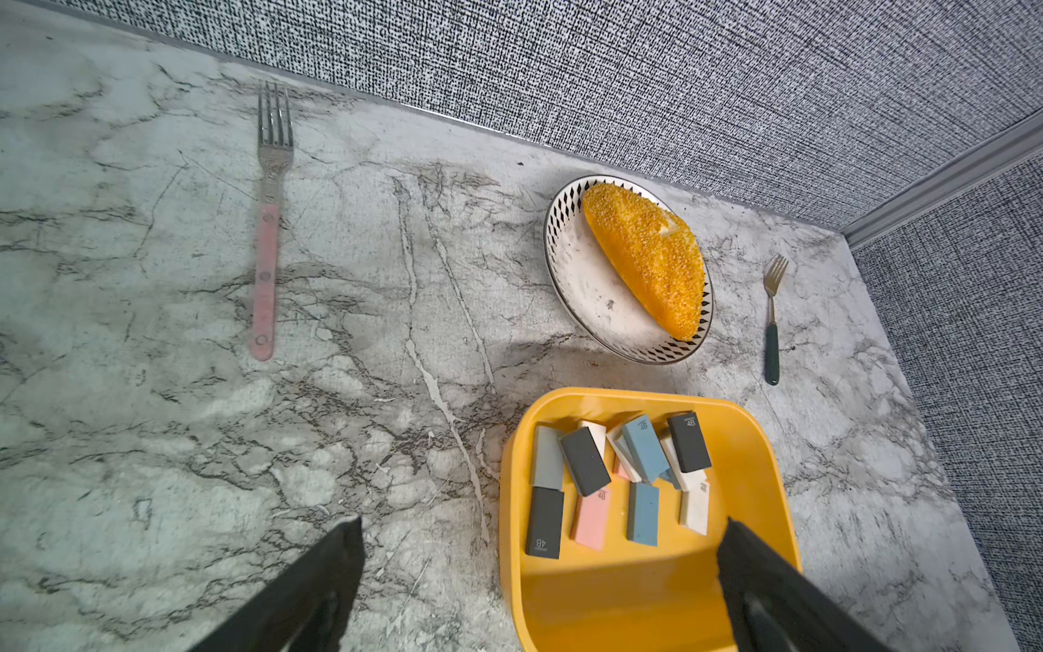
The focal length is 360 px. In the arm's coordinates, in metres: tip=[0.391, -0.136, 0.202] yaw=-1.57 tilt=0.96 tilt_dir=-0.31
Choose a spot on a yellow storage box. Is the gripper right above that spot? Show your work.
Yellow storage box: at (622, 592)
Spot straight below the gripper: (425, 520)
Error right in the picture ≈ 0.155 m
Error up in the picture ≈ -0.049 m
Picture right, in the arm's axes = (cos(yaw), sin(yaw)) = (cos(-1.57), sin(-1.57)) = (0.001, -1.000)
Picture up, in the arm's axes = (-sin(yaw), cos(yaw)) = (1.000, 0.001)
Move = error right × picture right + error up × picture up = 0.155 × (0.001, -1.000) + (-0.049) × (1.000, 0.001) = (-0.049, -0.155) m
New position = tip + move = (0.391, -0.136) + (-0.049, -0.155) = (0.342, -0.291) m
Length of the move = √((-0.049)² + (-0.155)²) = 0.163 m
Lined up (within 0.02 m)? 0.163 ≥ 0.02, so no
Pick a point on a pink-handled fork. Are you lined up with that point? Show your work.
Pink-handled fork: at (265, 270)
Spot straight below the gripper: (425, 520)
Error right in the picture ≈ -0.131 m
Error up in the picture ≈ 0.152 m
Picture right, in the arm's axes = (cos(yaw), sin(yaw)) = (cos(-1.57), sin(-1.57)) = (0.001, -1.000)
Picture up, in the arm's axes = (-sin(yaw), cos(yaw)) = (1.000, 0.001)
Move = error right × picture right + error up × picture up = -0.131 × (0.001, -1.000) + 0.152 × (1.000, 0.001) = (0.152, 0.131) m
New position = tip + move = (0.391, -0.136) + (0.152, 0.131) = (0.543, -0.005) m
Length of the move = √(0.152² + 0.131²) = 0.201 m
Lined up (within 0.02 m)? 0.201 ≥ 0.02, so no
